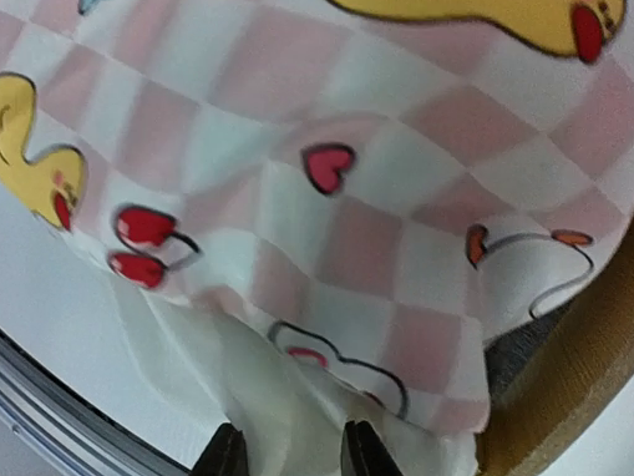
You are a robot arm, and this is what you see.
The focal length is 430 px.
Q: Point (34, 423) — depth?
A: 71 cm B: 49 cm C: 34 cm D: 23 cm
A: C: 34 cm
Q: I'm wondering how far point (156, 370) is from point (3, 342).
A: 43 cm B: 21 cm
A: B: 21 cm
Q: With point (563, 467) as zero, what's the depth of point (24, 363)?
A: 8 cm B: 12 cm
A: B: 12 cm
